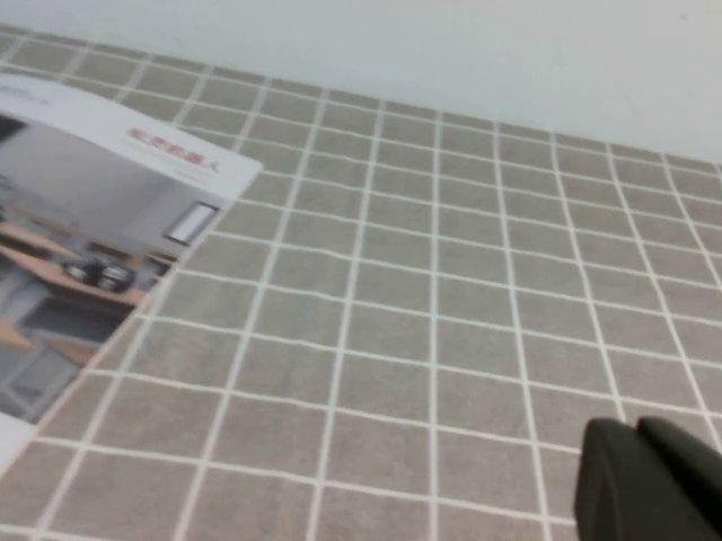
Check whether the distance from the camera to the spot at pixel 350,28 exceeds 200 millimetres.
Yes.
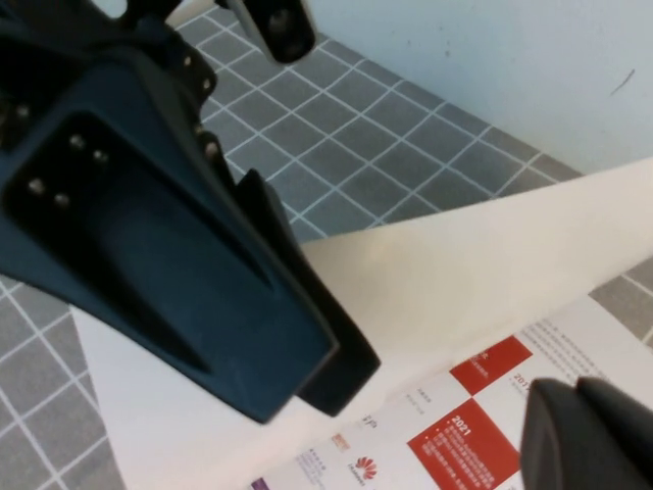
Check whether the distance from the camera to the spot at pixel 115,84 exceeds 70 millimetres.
Yes.
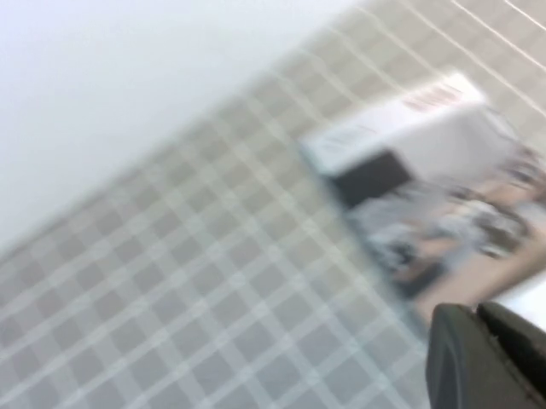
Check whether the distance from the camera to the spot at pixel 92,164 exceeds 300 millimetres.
Yes.
